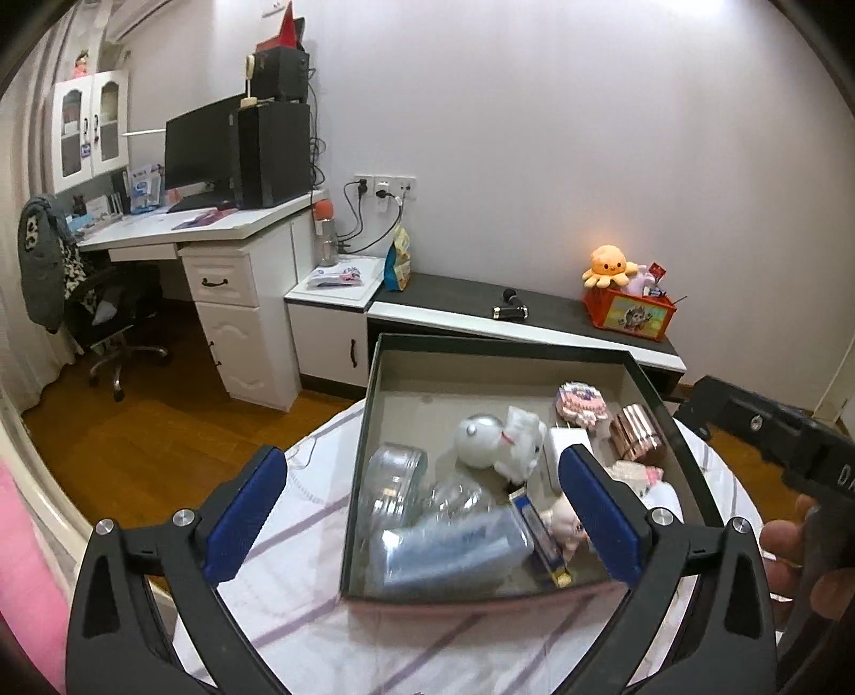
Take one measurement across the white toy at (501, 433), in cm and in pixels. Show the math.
True size ~ 4.8 cm
Edge pixels: (489, 467), (512, 406)
Size in the image = sqrt((512 - 489)**2 + (467 - 406)**2) = 65 px
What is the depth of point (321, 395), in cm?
129.9
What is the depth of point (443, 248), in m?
1.242
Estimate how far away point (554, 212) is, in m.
1.071
